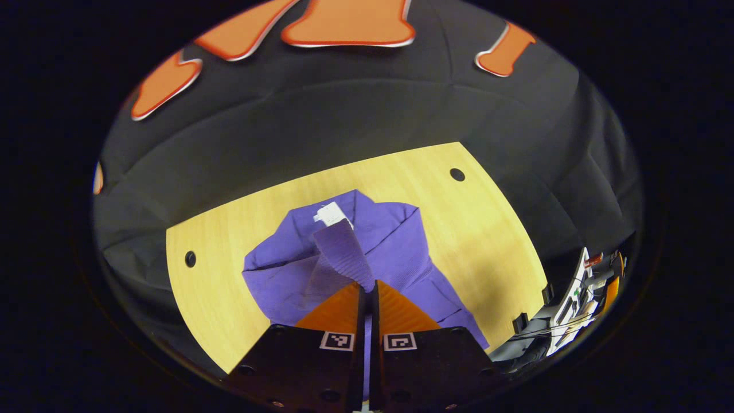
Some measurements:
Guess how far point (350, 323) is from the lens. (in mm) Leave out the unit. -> 81
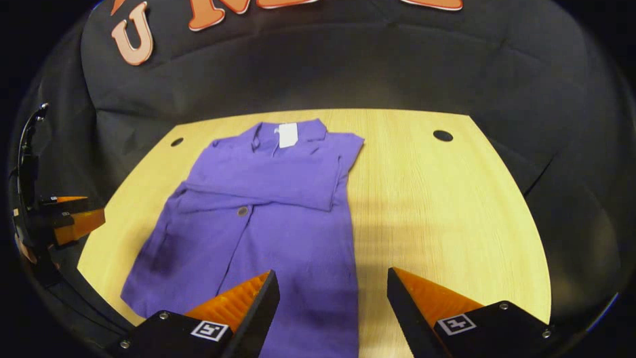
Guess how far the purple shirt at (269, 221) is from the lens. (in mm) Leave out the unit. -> 339
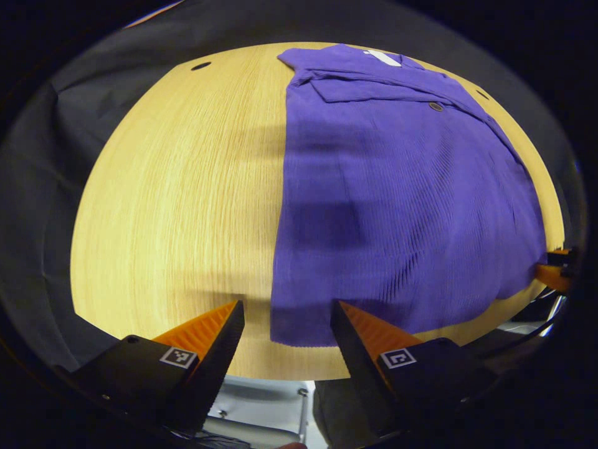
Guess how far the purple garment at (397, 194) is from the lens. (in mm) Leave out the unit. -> 161
